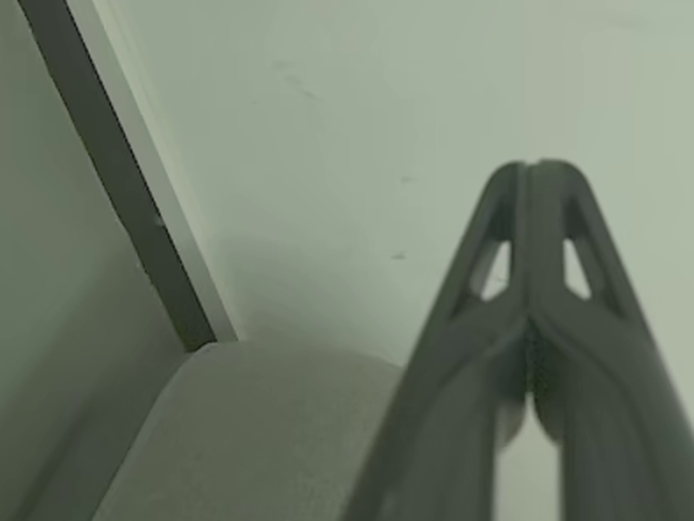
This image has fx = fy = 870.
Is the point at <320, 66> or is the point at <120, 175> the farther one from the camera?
That's the point at <120, 175>.

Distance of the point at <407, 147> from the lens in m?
Somewhere near 0.715 metres.

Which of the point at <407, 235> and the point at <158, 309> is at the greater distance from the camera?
Looks like the point at <158, 309>.

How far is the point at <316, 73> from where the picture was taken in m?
Approximately 0.691 metres.

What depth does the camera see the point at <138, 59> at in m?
Close to 0.725 metres.

